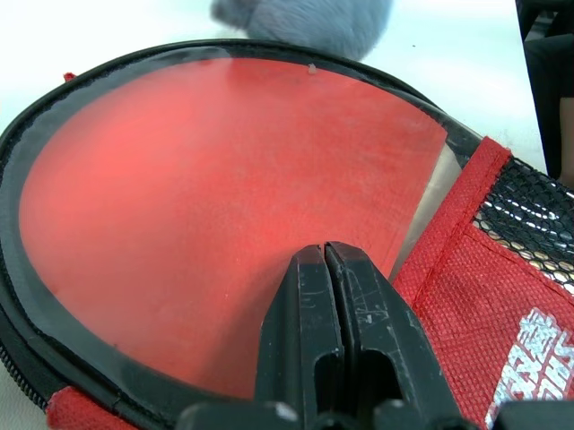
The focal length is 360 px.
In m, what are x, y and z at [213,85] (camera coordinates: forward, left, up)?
(0.158, 0.033, 0.059)

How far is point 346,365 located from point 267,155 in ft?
0.30

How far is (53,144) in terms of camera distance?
0.425 ft

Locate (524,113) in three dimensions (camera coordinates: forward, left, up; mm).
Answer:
(207, -141, 62)

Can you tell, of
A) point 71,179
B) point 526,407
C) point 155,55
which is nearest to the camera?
point 526,407

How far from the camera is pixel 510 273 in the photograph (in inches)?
4.09

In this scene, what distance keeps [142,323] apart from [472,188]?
11.2cm

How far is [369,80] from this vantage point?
0.16m

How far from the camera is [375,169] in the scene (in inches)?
5.21

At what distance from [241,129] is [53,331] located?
9.4cm

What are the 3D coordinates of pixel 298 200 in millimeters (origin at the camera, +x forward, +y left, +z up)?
(122, -4, 6)

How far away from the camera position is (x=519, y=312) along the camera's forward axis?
0.10m

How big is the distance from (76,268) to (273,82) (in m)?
0.11

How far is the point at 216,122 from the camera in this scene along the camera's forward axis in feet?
0.47

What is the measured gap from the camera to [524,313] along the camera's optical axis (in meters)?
0.10

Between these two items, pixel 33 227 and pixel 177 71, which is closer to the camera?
pixel 33 227

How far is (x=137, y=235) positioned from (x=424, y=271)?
0.287 feet

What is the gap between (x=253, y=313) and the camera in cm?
9.5

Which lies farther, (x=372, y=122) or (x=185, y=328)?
(x=372, y=122)

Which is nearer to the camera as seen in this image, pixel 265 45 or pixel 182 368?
pixel 182 368

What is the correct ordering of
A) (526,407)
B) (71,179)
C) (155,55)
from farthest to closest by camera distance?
(155,55), (71,179), (526,407)

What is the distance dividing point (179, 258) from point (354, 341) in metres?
0.06

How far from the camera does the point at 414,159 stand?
0.14m
